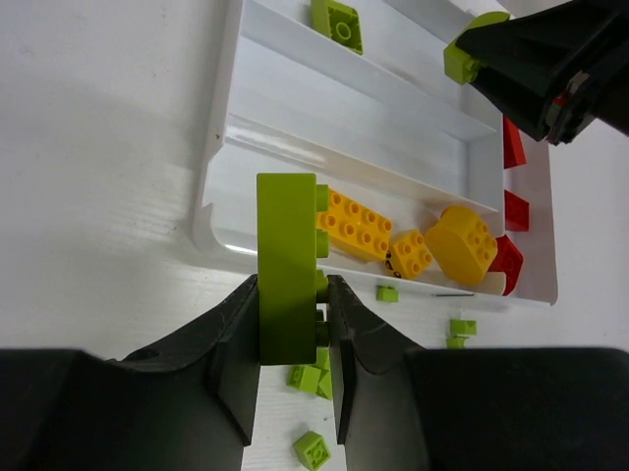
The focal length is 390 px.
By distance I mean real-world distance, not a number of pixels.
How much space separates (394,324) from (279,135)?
6.84 inches

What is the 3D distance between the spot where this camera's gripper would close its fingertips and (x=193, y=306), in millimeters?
104

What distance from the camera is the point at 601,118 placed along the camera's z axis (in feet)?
0.838

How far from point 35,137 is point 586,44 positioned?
0.319m

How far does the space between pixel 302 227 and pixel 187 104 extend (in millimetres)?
160

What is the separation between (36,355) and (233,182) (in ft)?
0.726

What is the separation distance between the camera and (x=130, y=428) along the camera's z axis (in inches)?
1.74

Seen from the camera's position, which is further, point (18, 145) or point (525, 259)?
point (525, 259)

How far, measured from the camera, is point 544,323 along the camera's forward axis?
0.438 metres

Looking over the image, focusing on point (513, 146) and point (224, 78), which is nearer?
point (224, 78)

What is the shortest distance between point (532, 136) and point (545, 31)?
76 mm

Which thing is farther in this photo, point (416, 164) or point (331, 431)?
point (416, 164)

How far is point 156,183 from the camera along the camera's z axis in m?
0.224

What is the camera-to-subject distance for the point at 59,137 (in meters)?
0.200

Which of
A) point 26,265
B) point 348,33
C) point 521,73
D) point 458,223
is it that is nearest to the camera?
point 26,265

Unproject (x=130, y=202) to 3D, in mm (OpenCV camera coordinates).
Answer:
(-104, -22, 214)

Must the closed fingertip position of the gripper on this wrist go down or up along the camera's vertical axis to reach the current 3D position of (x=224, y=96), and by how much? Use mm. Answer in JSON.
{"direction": "up", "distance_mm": 100}

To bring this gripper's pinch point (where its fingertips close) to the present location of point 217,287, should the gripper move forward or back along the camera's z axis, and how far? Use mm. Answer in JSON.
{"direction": "forward", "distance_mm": 86}

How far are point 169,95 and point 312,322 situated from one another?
0.181 metres

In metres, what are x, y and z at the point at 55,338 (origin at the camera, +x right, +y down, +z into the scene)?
(-0.129, 0.048, 0.188)

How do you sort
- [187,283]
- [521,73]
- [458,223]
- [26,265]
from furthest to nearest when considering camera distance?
[458,223] → [521,73] → [187,283] → [26,265]

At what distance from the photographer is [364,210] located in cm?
27.8

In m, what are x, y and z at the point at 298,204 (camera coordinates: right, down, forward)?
(-0.006, -0.012, 0.125)

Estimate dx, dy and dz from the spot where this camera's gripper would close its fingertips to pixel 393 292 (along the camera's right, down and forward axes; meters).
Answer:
(0.067, 0.025, 0.155)

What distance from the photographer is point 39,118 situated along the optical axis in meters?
0.196

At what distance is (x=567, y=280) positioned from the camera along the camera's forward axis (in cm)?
48.1

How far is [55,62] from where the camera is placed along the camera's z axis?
0.203 m
